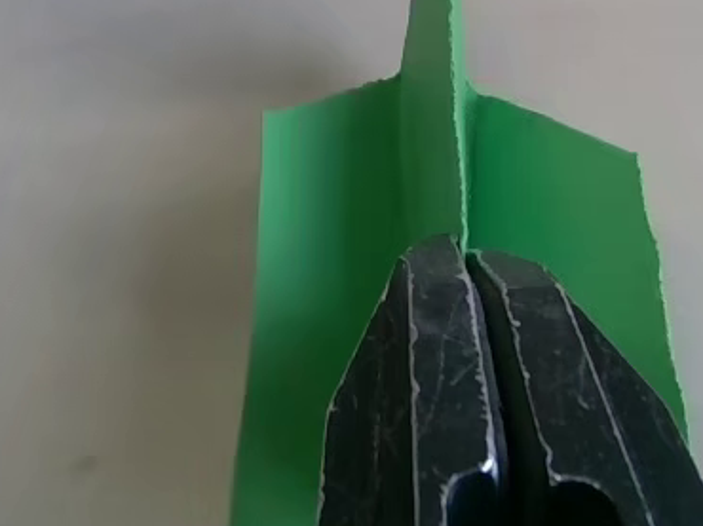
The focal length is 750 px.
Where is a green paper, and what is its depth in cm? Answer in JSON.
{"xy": [405, 158], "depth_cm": 14.5}
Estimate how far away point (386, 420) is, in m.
0.06
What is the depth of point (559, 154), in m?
0.14
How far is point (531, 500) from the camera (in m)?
0.06
